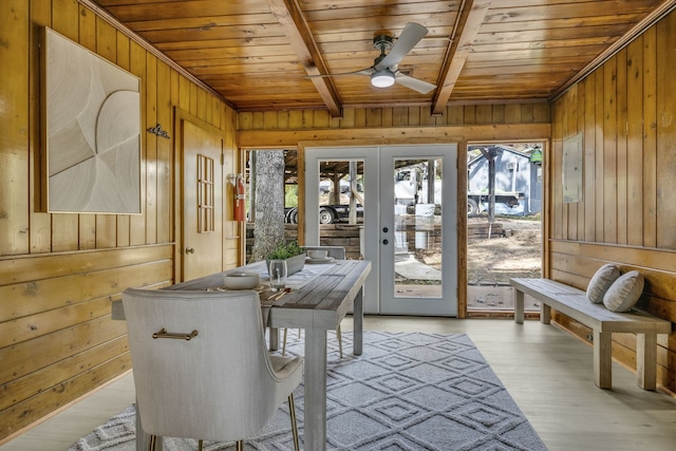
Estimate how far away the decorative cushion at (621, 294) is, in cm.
268.4
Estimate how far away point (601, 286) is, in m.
3.010
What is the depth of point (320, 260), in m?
3.062
